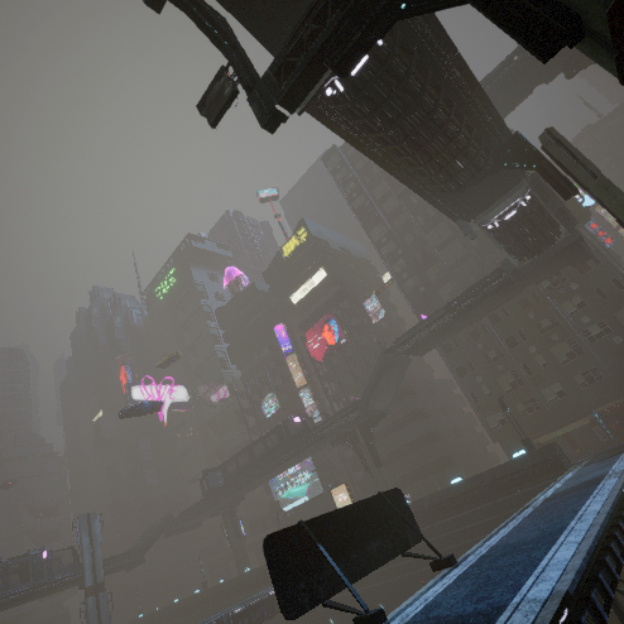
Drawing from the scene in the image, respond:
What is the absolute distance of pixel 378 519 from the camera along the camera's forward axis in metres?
14.7

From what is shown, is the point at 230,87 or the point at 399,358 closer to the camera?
the point at 230,87

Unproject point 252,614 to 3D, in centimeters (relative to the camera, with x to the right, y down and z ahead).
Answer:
(-511, 2543, 3366)

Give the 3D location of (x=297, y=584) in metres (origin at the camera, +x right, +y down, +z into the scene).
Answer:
(-0.42, 7.39, 10.94)

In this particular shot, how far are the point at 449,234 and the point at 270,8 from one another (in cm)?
3781

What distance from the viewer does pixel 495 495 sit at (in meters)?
32.8

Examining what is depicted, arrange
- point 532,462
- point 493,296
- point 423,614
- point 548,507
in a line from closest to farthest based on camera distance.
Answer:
point 423,614
point 548,507
point 532,462
point 493,296

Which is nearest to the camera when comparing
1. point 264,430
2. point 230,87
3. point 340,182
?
point 230,87

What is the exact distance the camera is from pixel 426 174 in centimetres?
2231

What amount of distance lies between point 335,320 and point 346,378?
27.8 feet

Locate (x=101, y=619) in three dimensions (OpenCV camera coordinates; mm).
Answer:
(-24049, 35083, 44783)

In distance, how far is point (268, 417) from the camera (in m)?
62.3

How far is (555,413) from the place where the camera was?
39.9m

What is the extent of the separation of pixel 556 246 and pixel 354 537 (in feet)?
93.1

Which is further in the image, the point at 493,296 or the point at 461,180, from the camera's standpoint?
the point at 493,296

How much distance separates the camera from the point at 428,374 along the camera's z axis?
209 feet

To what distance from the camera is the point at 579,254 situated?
111ft

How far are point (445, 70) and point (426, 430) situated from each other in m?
39.1

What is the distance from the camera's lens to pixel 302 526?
12.0m

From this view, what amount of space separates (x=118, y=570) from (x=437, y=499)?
43548 mm

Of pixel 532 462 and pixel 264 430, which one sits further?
pixel 264 430

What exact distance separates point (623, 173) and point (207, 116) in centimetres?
9179

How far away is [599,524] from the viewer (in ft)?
35.9
